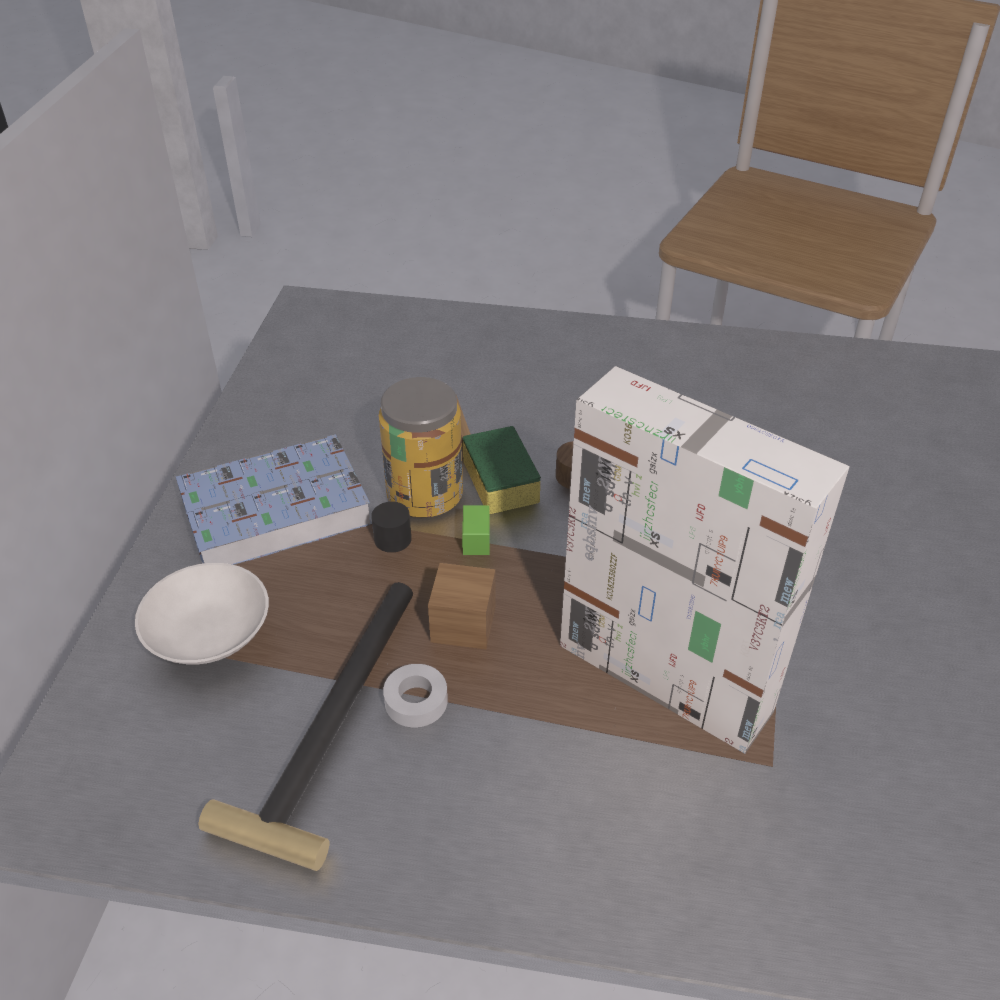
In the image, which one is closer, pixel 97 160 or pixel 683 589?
pixel 683 589

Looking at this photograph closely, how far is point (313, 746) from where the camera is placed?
94.2 centimetres

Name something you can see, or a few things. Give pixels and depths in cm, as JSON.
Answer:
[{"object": "book", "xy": [273, 501], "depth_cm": 116.0}, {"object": "bowl", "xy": [201, 613], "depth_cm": 108.2}]

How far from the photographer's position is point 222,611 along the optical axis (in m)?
1.084

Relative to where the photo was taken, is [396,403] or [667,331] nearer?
[396,403]

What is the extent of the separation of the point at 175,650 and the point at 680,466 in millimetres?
547

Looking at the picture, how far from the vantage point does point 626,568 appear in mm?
921

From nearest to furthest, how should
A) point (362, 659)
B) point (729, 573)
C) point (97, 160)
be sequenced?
1. point (729, 573)
2. point (362, 659)
3. point (97, 160)

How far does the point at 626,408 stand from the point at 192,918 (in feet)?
3.598

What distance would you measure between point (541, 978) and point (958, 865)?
29.03 inches

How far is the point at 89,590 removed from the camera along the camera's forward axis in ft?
4.478

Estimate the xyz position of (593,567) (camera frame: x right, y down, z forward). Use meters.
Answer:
(0.085, 0.061, 0.949)

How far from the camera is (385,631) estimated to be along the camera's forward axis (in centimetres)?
104.3

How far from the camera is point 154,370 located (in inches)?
58.19

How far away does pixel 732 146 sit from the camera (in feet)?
10.943

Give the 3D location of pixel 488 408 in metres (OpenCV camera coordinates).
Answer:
(-0.015, -0.117, 1.337)

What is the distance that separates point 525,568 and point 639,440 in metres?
0.344

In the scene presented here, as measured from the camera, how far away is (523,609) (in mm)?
1092
